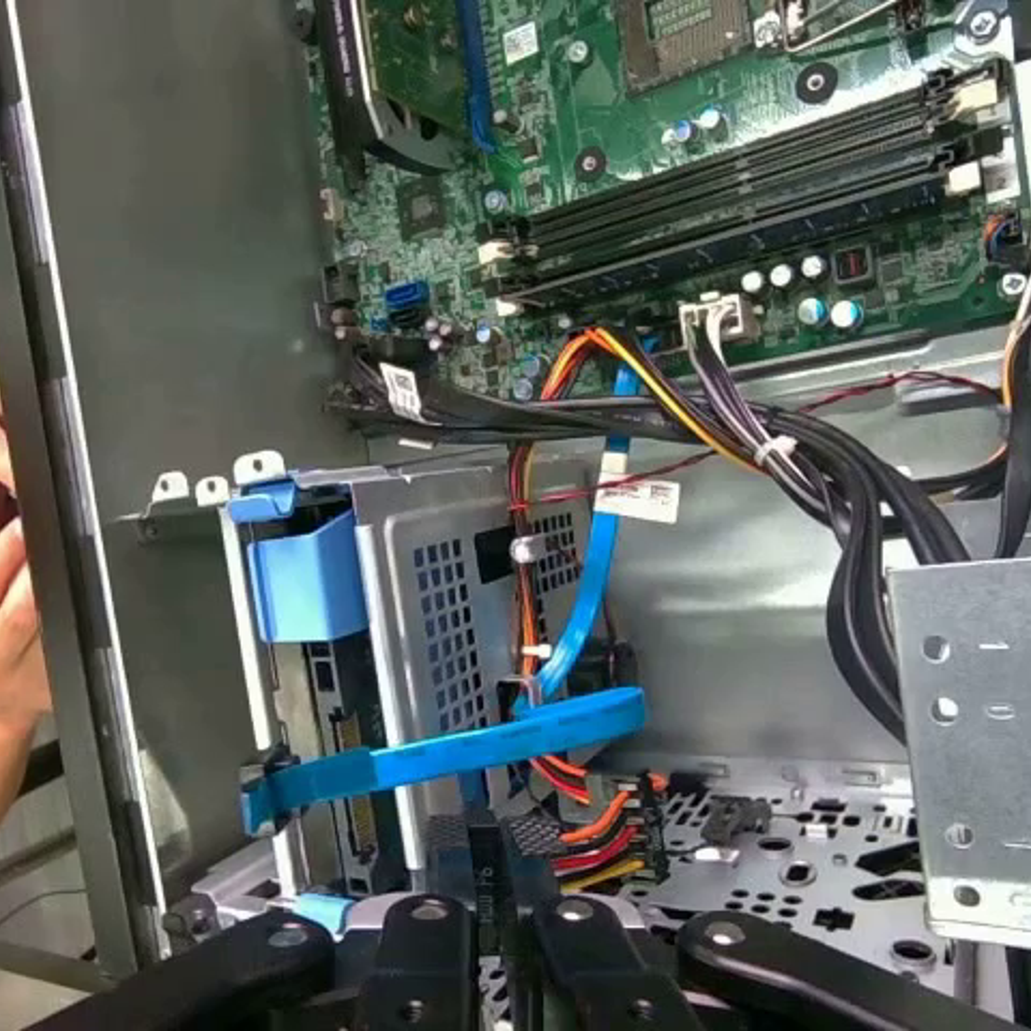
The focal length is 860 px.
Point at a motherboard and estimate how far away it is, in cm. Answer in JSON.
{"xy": [546, 166], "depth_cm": 31.3}
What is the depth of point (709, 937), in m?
0.107
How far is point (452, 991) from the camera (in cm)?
9.1
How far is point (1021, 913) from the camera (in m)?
0.131
